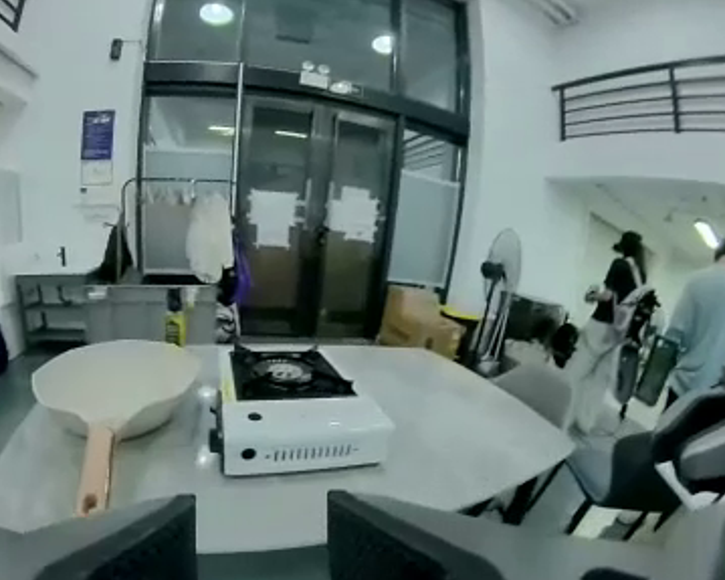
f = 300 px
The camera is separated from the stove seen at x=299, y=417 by 41 cm.
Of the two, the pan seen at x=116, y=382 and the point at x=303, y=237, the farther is the point at x=303, y=237.
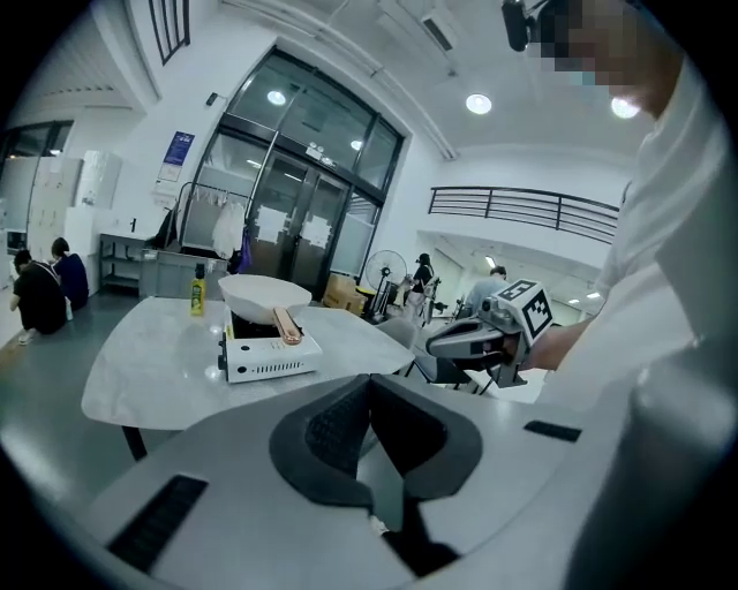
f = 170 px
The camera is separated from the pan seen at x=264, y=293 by 62 cm.
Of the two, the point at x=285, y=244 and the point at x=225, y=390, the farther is the point at x=285, y=244.
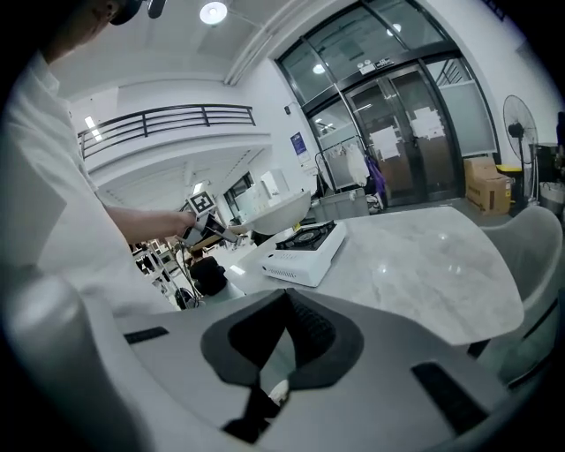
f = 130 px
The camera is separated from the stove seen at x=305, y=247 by 48 cm.
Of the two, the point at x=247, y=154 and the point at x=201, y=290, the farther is the point at x=247, y=154.
